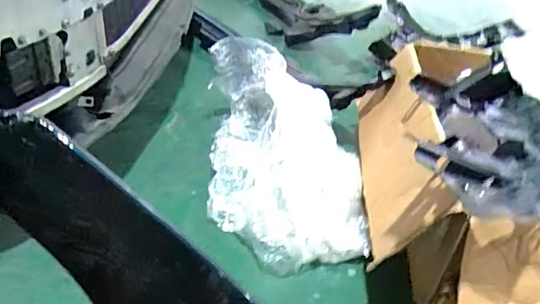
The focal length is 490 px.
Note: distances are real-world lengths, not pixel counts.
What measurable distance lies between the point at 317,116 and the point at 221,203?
32.4 centimetres

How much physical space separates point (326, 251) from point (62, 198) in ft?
2.556

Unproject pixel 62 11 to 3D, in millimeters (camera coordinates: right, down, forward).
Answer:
(-387, -262, 918)

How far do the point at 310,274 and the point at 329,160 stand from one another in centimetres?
25.7

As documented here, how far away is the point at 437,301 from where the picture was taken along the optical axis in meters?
0.884

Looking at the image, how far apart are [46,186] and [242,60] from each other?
108.6cm

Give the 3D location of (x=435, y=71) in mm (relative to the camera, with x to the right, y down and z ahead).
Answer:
(477, -232, 1417)

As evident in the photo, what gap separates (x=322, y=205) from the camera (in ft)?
3.544

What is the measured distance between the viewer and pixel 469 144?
1.119 meters

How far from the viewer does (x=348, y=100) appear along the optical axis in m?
1.317

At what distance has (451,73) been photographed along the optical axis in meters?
1.407

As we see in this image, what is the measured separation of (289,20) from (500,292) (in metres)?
1.722

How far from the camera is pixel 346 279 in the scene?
1.005 meters

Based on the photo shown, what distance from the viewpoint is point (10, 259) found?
3.155 ft

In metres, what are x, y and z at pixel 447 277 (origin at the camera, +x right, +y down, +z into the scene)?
(0.312, 0.220, 0.866)

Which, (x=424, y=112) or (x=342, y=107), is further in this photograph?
(x=342, y=107)

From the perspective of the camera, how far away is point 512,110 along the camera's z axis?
1.091 metres

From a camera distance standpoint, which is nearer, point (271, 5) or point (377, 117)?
point (377, 117)

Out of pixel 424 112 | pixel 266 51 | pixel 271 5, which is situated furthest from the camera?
pixel 271 5

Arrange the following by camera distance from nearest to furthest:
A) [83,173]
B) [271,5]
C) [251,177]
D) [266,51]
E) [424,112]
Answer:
[83,173] < [424,112] < [251,177] < [266,51] < [271,5]

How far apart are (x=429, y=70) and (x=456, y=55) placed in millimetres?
93

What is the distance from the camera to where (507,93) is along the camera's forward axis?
3.678 ft

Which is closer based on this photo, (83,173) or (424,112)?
(83,173)
